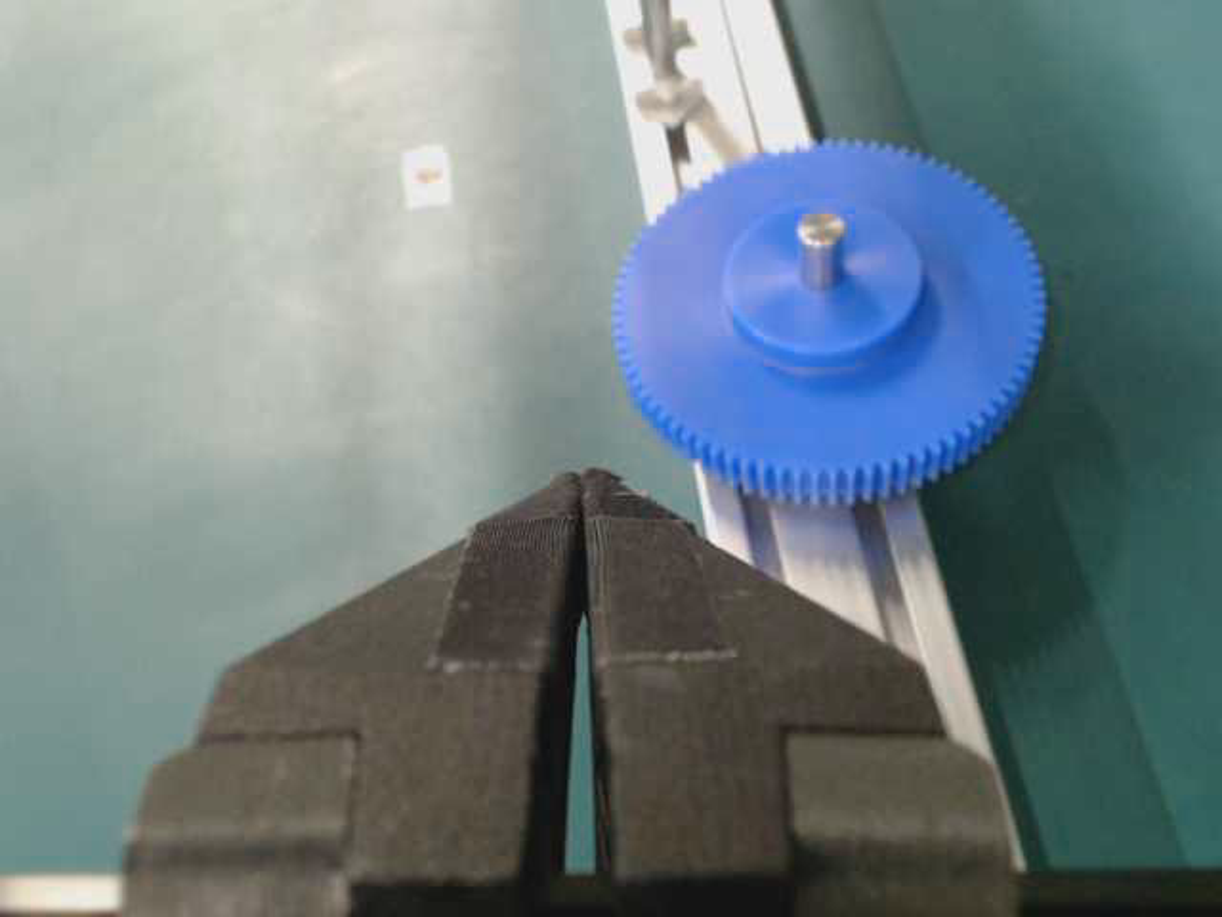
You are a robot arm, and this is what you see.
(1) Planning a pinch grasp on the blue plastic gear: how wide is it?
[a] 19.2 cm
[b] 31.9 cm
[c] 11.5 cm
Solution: [c]
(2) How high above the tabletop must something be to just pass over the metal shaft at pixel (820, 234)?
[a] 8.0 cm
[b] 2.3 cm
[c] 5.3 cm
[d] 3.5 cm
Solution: [a]
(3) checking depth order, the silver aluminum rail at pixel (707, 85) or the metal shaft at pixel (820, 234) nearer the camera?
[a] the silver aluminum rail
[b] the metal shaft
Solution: [b]
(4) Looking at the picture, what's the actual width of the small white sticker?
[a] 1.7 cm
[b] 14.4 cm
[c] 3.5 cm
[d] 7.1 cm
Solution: [a]
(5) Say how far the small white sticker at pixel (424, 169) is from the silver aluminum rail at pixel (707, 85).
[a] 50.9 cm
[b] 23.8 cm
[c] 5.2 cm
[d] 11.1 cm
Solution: [d]
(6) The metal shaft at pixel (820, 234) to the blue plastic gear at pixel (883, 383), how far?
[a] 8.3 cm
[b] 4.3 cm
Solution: [b]
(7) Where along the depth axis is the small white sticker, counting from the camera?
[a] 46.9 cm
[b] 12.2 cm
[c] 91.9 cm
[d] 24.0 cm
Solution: [a]
